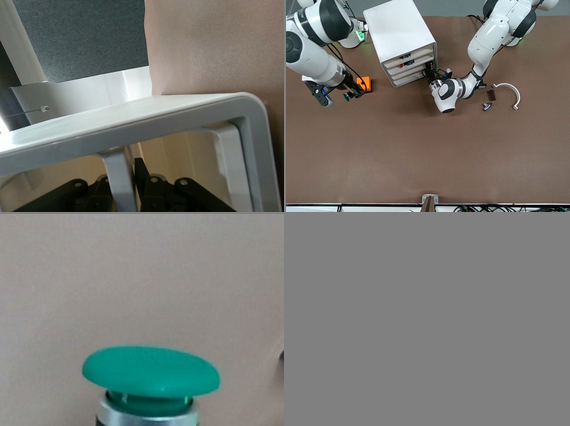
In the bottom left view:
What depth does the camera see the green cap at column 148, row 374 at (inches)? 5.3 in.
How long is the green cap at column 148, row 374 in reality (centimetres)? 3.7 cm.
